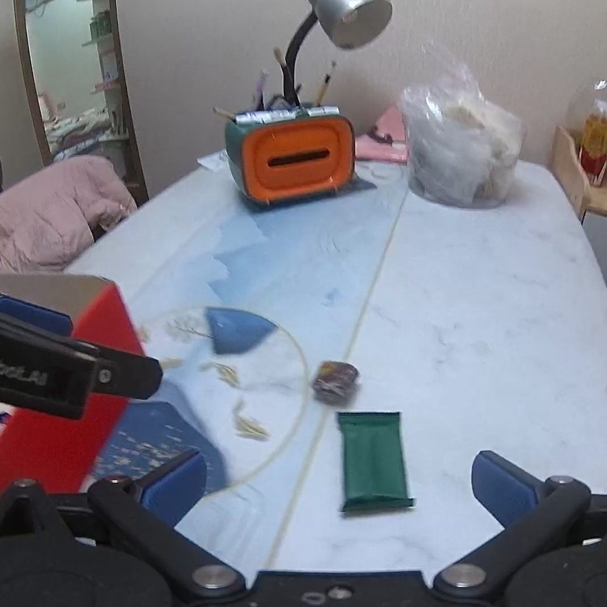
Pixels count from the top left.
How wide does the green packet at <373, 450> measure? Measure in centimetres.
4.6
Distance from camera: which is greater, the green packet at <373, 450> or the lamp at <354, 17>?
lamp
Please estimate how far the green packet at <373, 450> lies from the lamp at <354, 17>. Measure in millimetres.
716
